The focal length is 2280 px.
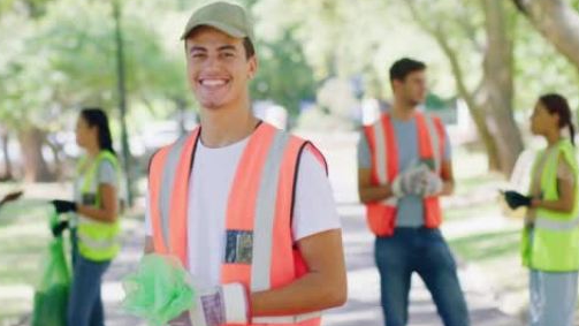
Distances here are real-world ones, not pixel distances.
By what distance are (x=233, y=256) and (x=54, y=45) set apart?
185 ft

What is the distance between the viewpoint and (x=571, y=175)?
42.7 ft

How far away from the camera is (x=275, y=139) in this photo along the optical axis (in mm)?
6077

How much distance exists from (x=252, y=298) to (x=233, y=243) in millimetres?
192

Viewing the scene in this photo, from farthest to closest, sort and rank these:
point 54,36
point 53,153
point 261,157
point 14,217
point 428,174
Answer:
point 53,153 → point 54,36 → point 14,217 → point 428,174 → point 261,157

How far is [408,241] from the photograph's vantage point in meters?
13.1

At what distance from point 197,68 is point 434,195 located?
278 inches

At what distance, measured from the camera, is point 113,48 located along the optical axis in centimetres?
6274

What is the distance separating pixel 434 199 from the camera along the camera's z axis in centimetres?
1322

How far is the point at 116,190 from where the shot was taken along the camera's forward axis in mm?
14395

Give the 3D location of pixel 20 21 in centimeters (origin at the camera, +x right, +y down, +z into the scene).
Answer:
(-819, -430, 6934)

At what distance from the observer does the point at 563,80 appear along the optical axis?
248 ft

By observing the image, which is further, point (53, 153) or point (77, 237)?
point (53, 153)

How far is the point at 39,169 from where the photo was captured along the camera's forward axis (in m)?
73.7

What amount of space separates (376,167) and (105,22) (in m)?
51.0

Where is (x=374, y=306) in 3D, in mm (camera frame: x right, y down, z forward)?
(839, 1418, 22519)

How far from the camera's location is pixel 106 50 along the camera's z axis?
62.2 meters

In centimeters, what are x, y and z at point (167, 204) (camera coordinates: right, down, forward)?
(-33, 11, 619)

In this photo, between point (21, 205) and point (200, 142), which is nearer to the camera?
point (200, 142)

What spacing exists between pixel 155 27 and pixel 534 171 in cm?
6360

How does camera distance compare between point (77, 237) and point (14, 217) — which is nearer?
point (77, 237)

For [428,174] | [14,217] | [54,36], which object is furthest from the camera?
[54,36]

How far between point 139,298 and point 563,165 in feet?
24.7
